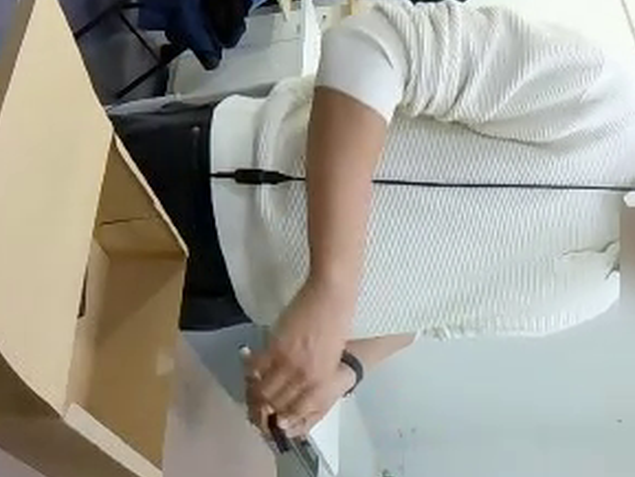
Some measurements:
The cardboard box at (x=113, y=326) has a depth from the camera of 70 cm.
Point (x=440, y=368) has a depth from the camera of 361 cm.
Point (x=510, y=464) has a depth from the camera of 378 cm.
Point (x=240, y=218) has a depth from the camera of 96 cm.
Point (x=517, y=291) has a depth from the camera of 95 cm.
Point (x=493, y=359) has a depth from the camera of 352 cm.
